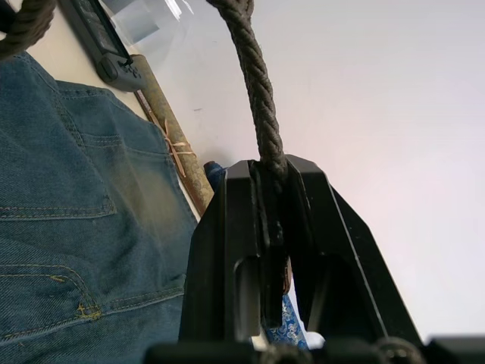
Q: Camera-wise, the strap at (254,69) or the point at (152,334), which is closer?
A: Pretty sure it's the strap at (254,69).
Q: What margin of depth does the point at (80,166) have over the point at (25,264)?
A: Around 9.6 centimeters deeper.
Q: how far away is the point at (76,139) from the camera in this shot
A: It's about 28.1 centimeters away.
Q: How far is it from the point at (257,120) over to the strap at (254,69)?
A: Best guess: 1.3 centimeters.
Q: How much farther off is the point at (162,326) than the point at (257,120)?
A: About 17.3 centimeters.
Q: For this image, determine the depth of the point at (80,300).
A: That's 19.0 centimeters.
